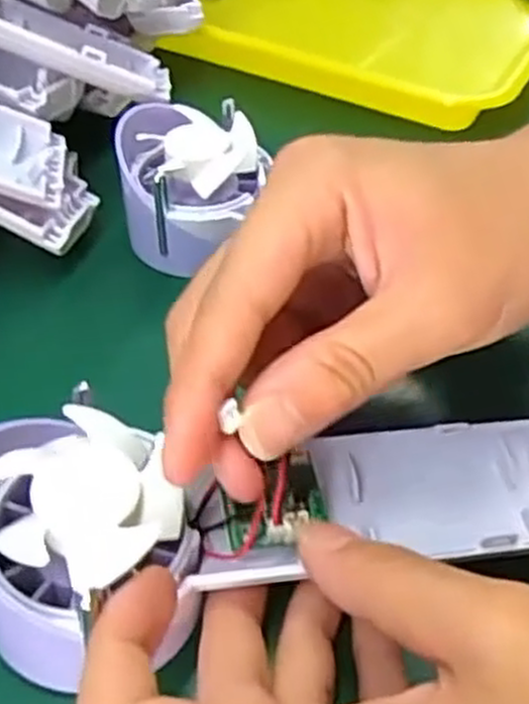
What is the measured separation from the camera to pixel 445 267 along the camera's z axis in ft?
0.654

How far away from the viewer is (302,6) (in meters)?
0.534

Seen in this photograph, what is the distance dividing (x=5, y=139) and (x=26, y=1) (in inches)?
2.77

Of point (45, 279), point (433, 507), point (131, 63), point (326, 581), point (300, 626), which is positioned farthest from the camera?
point (131, 63)

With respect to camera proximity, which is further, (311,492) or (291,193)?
(311,492)

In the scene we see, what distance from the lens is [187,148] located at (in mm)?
315

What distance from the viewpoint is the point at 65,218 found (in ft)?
1.047

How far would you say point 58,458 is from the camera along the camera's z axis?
20.7 cm

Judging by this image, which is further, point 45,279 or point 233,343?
point 45,279

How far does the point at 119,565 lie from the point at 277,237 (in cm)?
8.8

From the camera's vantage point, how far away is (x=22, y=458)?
0.205 m

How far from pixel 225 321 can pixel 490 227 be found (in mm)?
72

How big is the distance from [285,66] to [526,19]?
0.673 ft

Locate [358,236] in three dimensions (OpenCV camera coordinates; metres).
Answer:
(0.025, -0.031, 0.209)

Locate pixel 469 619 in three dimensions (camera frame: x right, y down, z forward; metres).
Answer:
(0.041, 0.053, 0.164)

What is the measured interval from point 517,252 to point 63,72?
0.718 feet

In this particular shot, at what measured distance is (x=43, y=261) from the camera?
12.71 inches

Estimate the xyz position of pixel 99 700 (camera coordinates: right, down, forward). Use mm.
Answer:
(-33, 68, 161)

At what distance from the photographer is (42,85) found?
13.20 inches

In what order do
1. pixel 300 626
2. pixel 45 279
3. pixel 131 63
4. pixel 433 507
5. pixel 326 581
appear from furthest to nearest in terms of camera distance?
pixel 131 63, pixel 45 279, pixel 433 507, pixel 300 626, pixel 326 581

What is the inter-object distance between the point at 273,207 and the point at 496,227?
2.27 inches

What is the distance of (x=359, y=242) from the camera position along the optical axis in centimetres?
21.0

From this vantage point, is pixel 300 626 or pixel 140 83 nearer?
pixel 300 626
